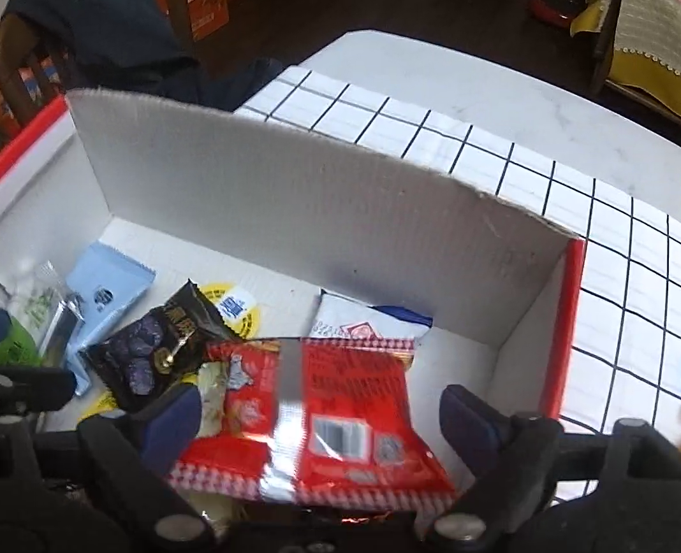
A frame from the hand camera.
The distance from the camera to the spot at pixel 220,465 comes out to 13.5 cm.
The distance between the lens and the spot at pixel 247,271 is 28.2 cm.
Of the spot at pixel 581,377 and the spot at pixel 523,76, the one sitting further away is the spot at pixel 523,76.
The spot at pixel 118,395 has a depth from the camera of 20.5 cm.
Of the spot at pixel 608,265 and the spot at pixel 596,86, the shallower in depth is the spot at pixel 608,265.
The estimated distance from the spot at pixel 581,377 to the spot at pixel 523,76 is 31.6 cm.
